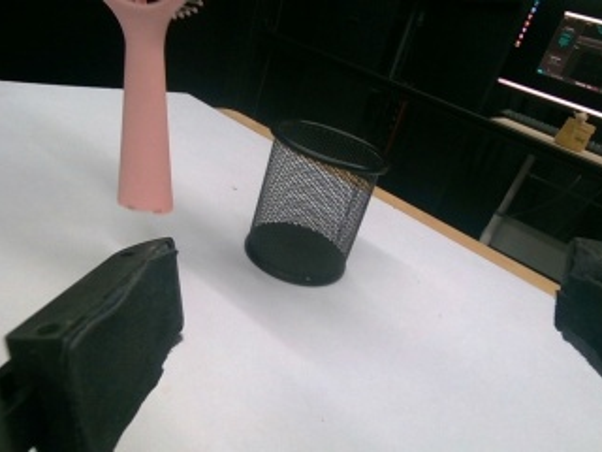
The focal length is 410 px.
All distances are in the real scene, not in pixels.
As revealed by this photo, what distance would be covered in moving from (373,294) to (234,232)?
0.124 m

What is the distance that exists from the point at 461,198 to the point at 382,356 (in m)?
1.653

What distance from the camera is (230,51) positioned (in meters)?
1.378

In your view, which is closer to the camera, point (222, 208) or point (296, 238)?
point (296, 238)

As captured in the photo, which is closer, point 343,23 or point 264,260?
point 264,260

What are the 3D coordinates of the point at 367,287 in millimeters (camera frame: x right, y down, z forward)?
(54, 49, 327)

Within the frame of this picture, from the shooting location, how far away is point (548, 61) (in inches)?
54.74

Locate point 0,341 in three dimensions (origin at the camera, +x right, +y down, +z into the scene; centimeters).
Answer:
(-13.5, 5.3, 19.6)

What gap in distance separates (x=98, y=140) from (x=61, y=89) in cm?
15.1

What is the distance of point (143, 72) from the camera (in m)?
0.221

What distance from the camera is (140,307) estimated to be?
0.240 feet

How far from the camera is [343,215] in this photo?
0.927ft

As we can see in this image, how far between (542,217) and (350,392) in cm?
167.8

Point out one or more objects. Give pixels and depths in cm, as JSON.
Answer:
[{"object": "cup", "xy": [313, 202], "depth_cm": 27.3}, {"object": "brush handle", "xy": [143, 104], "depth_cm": 22.7}]

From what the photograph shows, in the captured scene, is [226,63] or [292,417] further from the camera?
[226,63]

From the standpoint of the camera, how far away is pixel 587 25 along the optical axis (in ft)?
4.271

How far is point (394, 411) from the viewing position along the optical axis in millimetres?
221

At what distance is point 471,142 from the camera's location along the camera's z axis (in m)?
1.708
